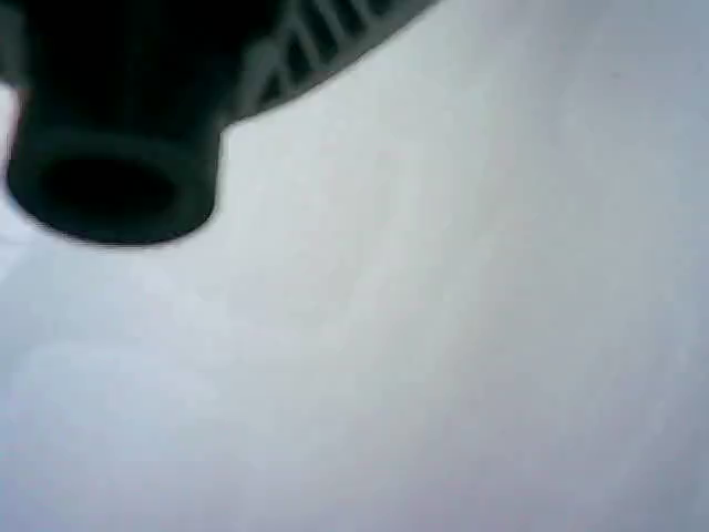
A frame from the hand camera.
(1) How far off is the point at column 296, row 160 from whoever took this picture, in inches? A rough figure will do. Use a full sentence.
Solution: The distance between the camera and the point at column 296, row 160 comes out to 9 inches.
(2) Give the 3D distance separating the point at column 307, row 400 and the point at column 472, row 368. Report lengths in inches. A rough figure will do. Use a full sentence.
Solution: Going straight from the point at column 307, row 400 to the point at column 472, row 368 covers 3 inches.
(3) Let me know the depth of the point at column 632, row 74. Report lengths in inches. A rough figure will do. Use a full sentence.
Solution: In this image, the depth of the point at column 632, row 74 is roughly 9 inches.
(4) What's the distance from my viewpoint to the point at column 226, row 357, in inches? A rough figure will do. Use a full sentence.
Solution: The photo places the point at column 226, row 357 at a depth of 10 inches.
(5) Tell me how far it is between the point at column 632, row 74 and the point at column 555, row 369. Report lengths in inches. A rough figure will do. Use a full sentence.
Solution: The estimated distance from the point at column 555, row 369 to the point at column 632, row 74 is 6 inches.
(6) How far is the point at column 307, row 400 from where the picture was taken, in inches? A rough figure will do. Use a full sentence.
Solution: From where the picture was taken, the point at column 307, row 400 is about 10 inches away.
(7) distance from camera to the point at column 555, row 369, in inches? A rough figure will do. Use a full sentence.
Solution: The distance from the camera to the point at column 555, row 369 is 10 inches.
